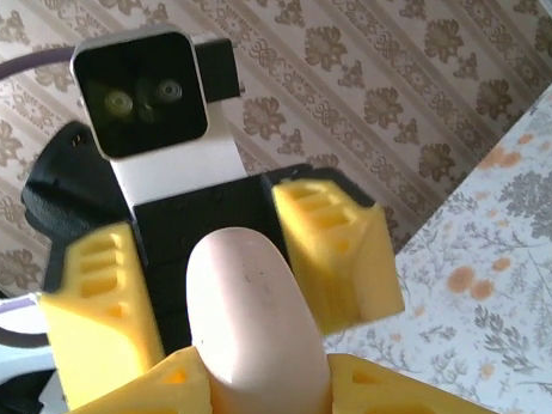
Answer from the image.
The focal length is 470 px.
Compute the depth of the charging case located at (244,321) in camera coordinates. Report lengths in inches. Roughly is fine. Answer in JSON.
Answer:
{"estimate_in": 3}
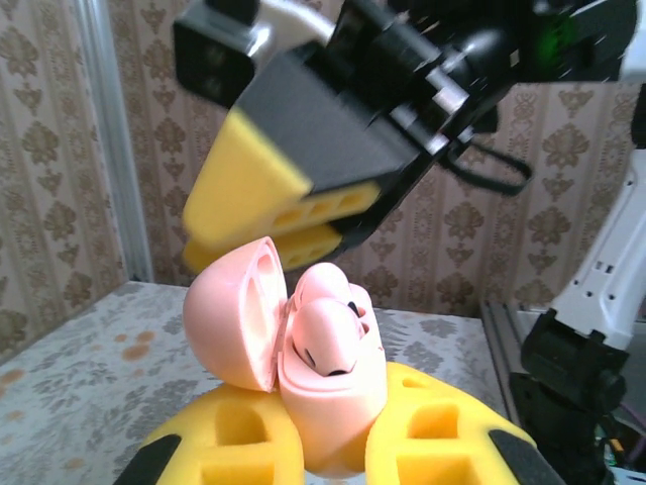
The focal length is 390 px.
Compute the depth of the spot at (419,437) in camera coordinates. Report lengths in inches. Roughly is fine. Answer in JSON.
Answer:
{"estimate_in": 3}
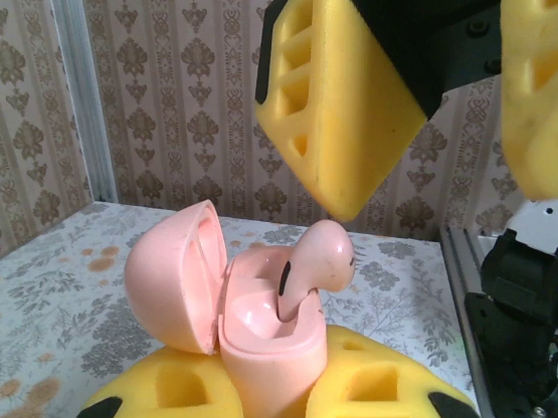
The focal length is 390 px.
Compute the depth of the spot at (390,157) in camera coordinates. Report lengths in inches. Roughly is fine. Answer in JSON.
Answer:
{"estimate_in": 4}
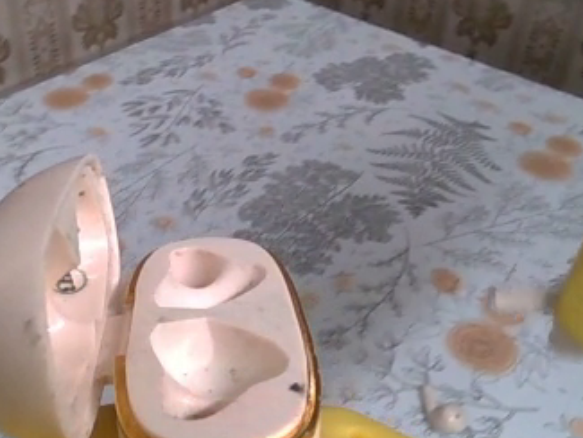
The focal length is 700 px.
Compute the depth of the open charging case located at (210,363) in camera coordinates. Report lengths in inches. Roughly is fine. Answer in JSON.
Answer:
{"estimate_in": 3}
